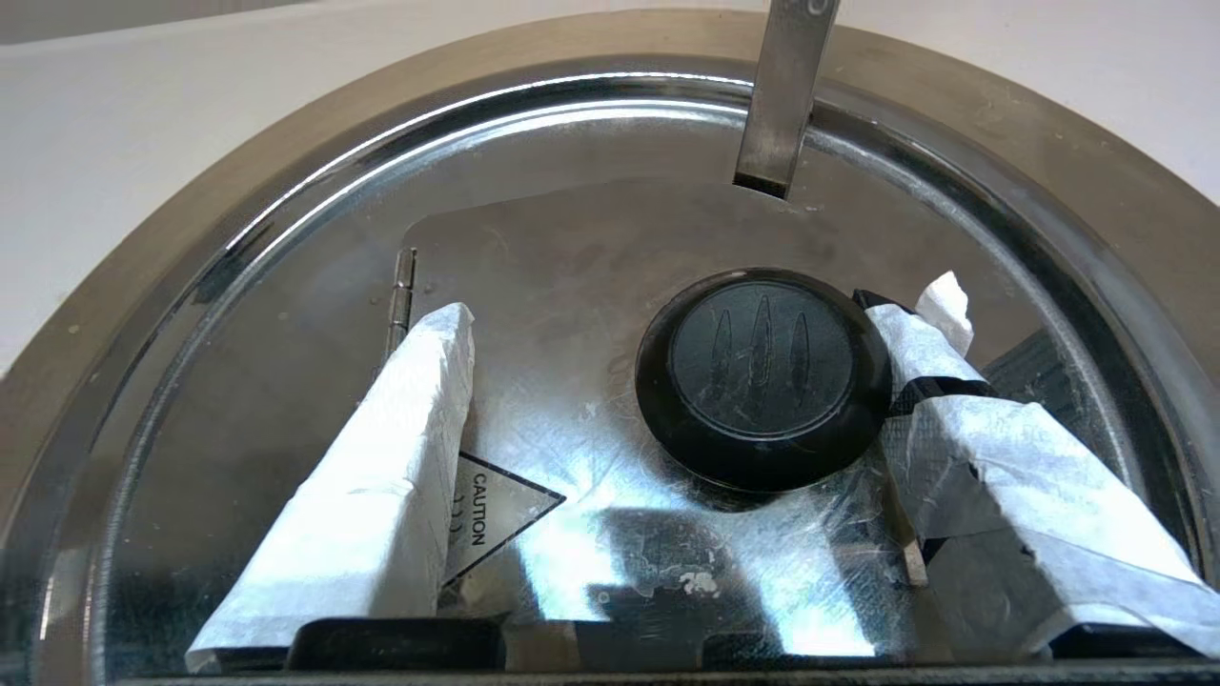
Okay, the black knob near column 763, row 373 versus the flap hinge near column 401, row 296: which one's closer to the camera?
the black knob

